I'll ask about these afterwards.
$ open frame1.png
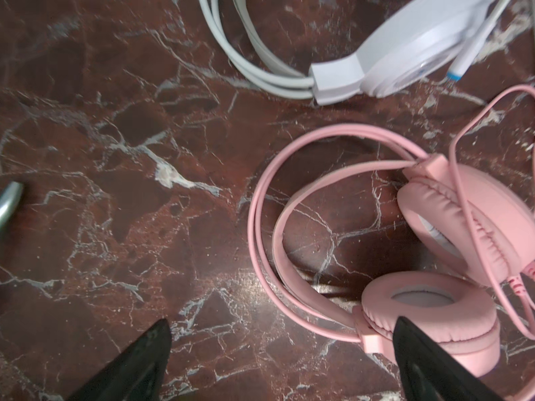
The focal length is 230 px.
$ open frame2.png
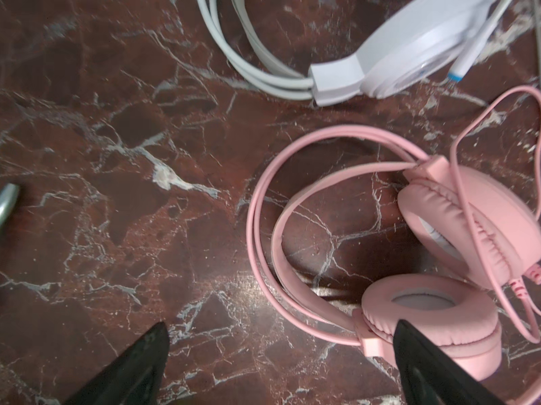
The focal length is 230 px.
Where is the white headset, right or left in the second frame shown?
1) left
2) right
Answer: 2) right
